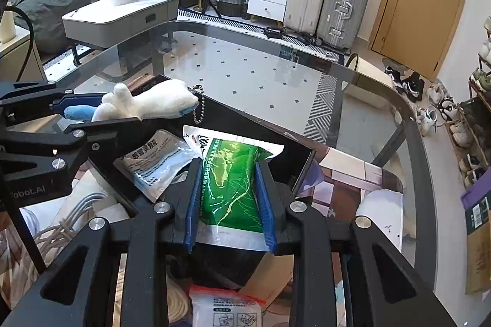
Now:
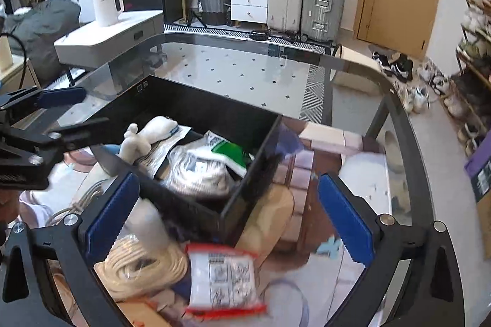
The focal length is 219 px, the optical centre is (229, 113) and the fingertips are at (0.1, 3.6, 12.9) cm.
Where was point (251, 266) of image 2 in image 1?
[259, 315]
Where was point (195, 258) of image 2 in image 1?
[199, 304]
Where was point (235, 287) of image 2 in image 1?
out of view
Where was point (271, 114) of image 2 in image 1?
[303, 148]
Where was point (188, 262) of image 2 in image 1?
[189, 306]
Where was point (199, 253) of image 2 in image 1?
[203, 298]
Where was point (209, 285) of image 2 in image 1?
out of view
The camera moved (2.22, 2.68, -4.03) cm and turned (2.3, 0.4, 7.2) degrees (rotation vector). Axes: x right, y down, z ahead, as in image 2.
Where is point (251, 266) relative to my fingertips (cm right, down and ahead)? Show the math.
In image 1: (259, 315)
Lens distortion: too large to triangulate
Estimated depth ≈ 14.0 cm
Right of the camera ≈ 1.7 cm
Down from the camera ≈ 12.0 cm
Offset = (right, down, depth) - fingertips = (1.7, 12.0, 14.0) - (0.1, 3.6, 12.9) = (1.6, 8.4, 1.1) cm
Is that point where the fingertips would close? no
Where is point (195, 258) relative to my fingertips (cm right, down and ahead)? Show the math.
In image 1: (199, 304)
Lens distortion: too large to triangulate
Estimated depth ≈ 14.3 cm
Right of the camera ≈ -2.6 cm
Down from the camera ≈ 11.4 cm
Offset = (right, down, depth) - fingertips = (-2.6, 11.4, 14.3) - (0.1, 3.6, 12.9) = (-2.7, 7.8, 1.4) cm
Is that point where the fingertips would close? no
